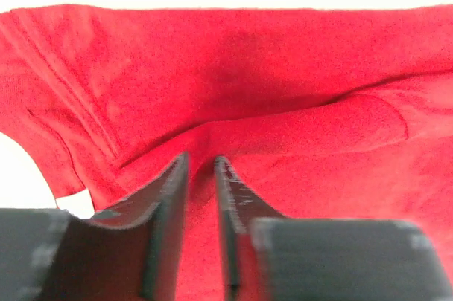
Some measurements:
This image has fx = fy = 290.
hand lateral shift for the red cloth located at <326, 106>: Right 0.081m.
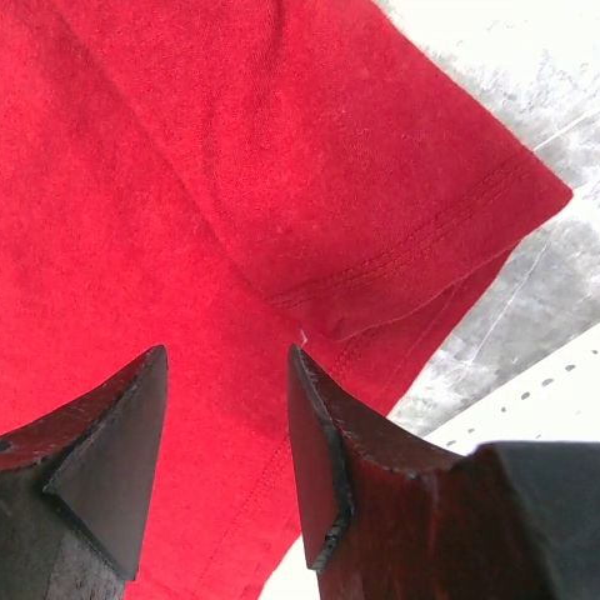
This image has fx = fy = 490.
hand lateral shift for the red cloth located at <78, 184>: Left 0.054m.
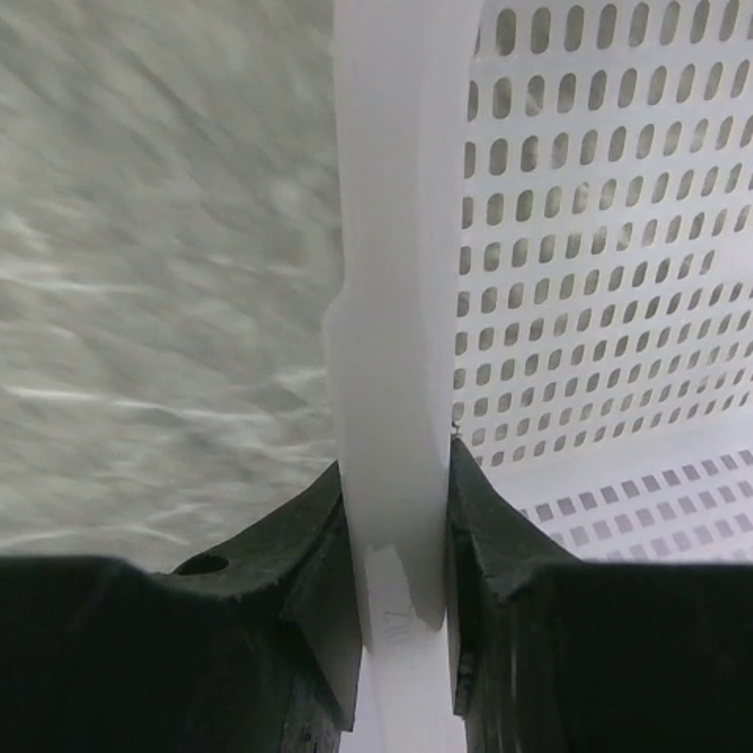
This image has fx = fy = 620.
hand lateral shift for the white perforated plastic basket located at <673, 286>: Right 0.100m.
